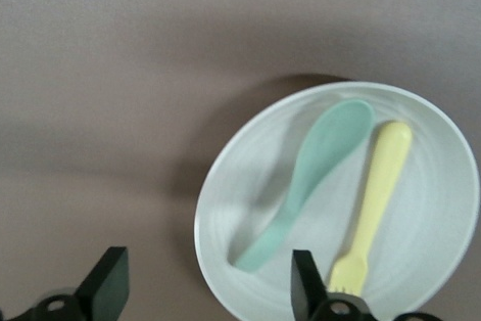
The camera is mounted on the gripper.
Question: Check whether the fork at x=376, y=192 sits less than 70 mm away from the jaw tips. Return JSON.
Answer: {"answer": false}

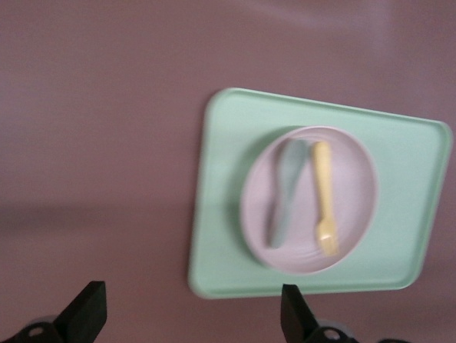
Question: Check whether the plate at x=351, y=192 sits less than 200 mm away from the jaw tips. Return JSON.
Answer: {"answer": false}

